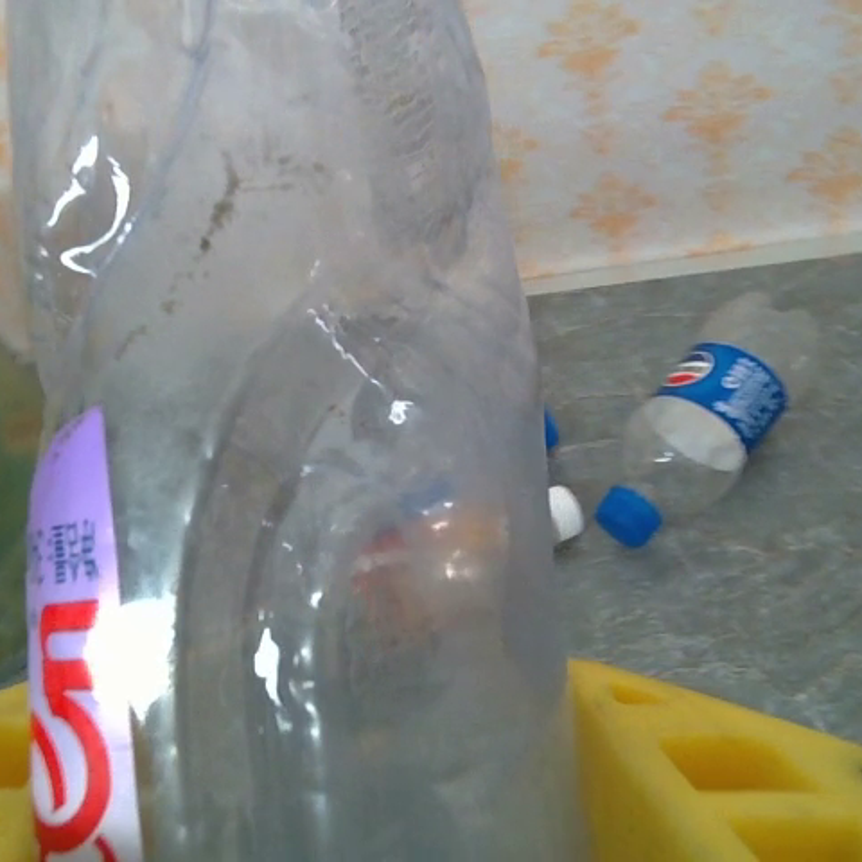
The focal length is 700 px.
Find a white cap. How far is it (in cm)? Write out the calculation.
Location: (566, 512)
Edge pixels: (562, 486), (571, 537)
Span in pixels = sqrt((571 - 562)**2 + (537 - 486)**2) = 52 px
Physical span ~ 2.8 cm
Depth = focal length * physical span / span in pixels = 700 * 2.8 / 52 = 37.7 cm
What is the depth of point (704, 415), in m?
0.356
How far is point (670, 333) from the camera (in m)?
0.469
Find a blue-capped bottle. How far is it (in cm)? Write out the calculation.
Location: (690, 439)
Edge pixels: (615, 537), (788, 311)
Span in pixels = sqrt((788 - 615)**2 + (537 - 311)**2) = 285 px
Physical span ~ 15.4 cm
Depth = focal length * physical span / span in pixels = 700 * 15.4 / 285 = 37.8 cm
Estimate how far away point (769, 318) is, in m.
0.373
